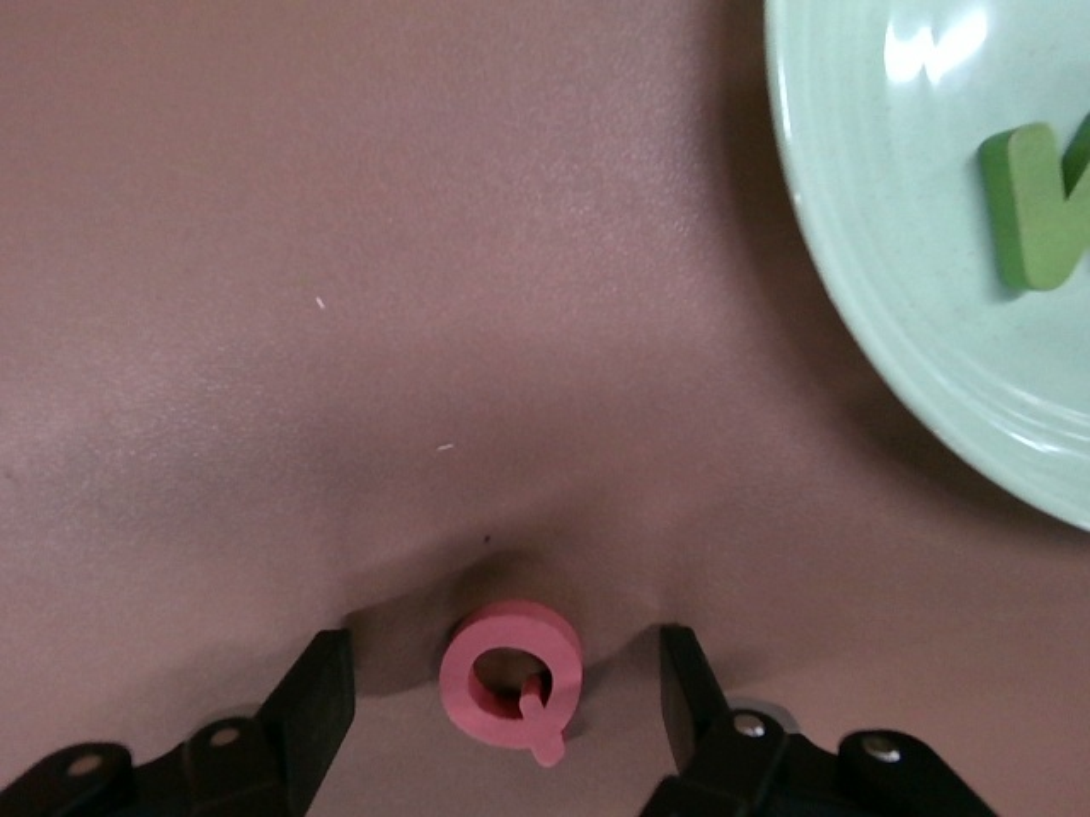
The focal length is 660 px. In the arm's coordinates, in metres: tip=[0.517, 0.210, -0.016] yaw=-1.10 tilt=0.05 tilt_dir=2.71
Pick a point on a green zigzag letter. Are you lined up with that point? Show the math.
Green zigzag letter: pixel (1039, 196)
Spot straight below the gripper: (505, 650)
Error right in the picture ≈ 0.108 m
Error up in the picture ≈ 0.103 m
Picture right, in the arm's axes = (cos(yaw), sin(yaw)) = (cos(-1.10), sin(-1.10)) = (0.454, -0.891)
Picture up, in the arm's axes = (-sin(yaw), cos(yaw)) = (0.891, 0.454)
Move = error right × picture right + error up × picture up = 0.108 × (0.454, -0.891) + 0.103 × (0.891, 0.454) = (0.141, -0.049) m
New position = tip + move = (0.517, 0.210) + (0.141, -0.049) = (0.658, 0.161) m
Length of the move = √(0.141² + (-0.049)²) = 0.149 m
Lined up (within 0.02 m)? 0.149 ≥ 0.02, so no
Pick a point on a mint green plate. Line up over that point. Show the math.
Mint green plate: pixel (891, 89)
Spot straight below the gripper: (505, 650)
Error right in the picture ≈ 0.079 m
Error up in the picture ≈ 0.125 m
Picture right, in the arm's axes = (cos(yaw), sin(yaw)) = (cos(-1.10), sin(-1.10)) = (0.454, -0.891)
Picture up, in the arm's axes = (-sin(yaw), cos(yaw)) = (0.891, 0.454)
Move = error right × picture right + error up × picture up = 0.079 × (0.454, -0.891) + 0.125 × (0.891, 0.454) = (0.147, -0.014) m
New position = tip + move = (0.517, 0.210) + (0.147, -0.014) = (0.664, 0.196) m
Length of the move = √(0.147² + (-0.014)²) = 0.148 m
Already lined up (within 0.02 m)? 0.148 ≥ 0.02, so no
